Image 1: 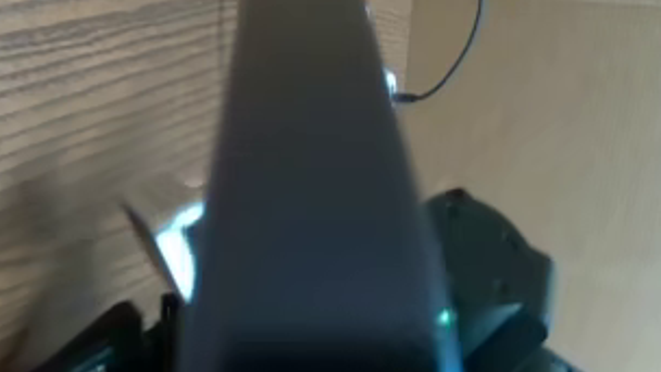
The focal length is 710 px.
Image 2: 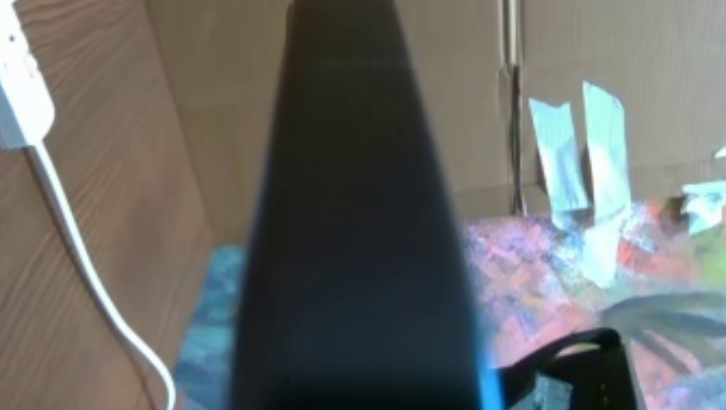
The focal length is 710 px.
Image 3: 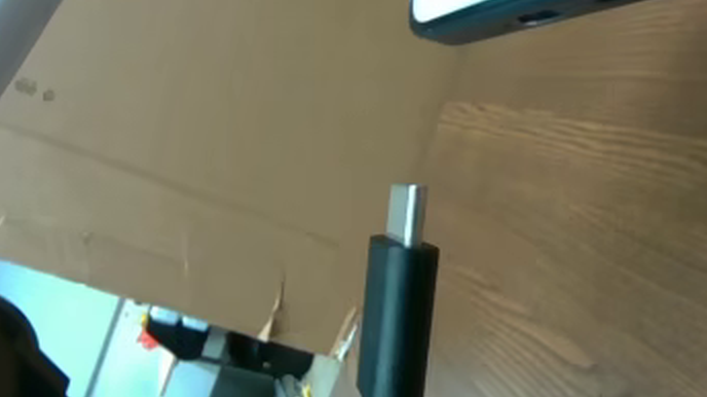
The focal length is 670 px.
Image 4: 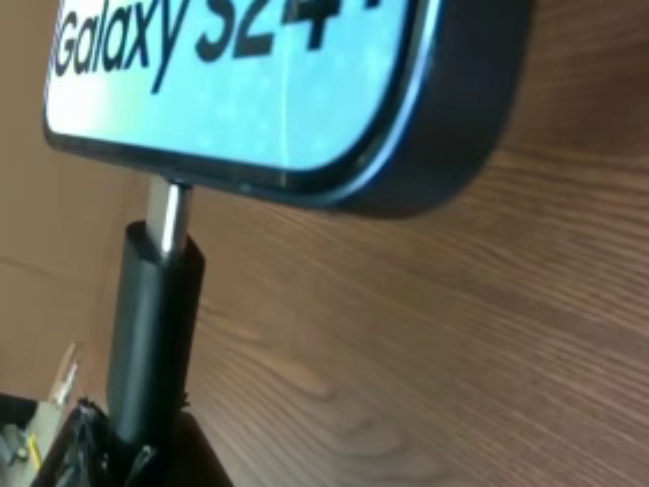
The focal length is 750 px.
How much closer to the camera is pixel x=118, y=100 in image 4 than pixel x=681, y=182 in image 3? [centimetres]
34.7 cm
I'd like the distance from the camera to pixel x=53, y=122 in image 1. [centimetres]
about 30.2 cm
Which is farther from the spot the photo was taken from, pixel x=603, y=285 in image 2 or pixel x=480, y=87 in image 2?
pixel x=603, y=285 in image 2
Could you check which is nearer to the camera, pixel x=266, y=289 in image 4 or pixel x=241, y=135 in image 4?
pixel x=241, y=135 in image 4
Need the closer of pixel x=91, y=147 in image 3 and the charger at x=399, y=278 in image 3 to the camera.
the charger at x=399, y=278 in image 3
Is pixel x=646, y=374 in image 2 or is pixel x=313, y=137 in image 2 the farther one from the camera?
pixel x=646, y=374 in image 2
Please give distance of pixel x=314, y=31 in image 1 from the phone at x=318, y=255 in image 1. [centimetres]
about 4.0 cm
